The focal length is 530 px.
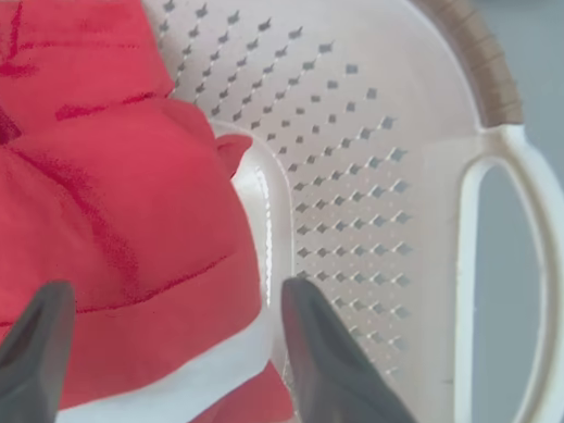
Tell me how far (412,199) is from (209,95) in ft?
0.356

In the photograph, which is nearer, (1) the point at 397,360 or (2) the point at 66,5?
(2) the point at 66,5

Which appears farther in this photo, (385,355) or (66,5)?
(385,355)

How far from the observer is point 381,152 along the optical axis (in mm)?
247

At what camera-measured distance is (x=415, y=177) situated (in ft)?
0.772

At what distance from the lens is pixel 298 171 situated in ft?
0.996

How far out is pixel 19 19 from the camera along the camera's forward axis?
0.183 m

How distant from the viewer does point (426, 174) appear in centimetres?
23.0

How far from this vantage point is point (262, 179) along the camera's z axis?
12.61 inches

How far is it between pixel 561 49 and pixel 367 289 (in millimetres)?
262

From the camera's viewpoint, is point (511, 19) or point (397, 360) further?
point (511, 19)

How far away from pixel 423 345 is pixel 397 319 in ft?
0.062

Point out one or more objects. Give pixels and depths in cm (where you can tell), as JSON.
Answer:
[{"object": "clothes", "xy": [20, 201]}, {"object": "basket", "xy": [367, 51], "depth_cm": 22.0}]

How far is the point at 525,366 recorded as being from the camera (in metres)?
0.384

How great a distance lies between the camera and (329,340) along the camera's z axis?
92mm

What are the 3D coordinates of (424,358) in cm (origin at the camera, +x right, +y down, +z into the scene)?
(5.7, 6.0, 22.6)

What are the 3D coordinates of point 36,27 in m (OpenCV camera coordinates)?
(-0.087, -0.066, 0.184)
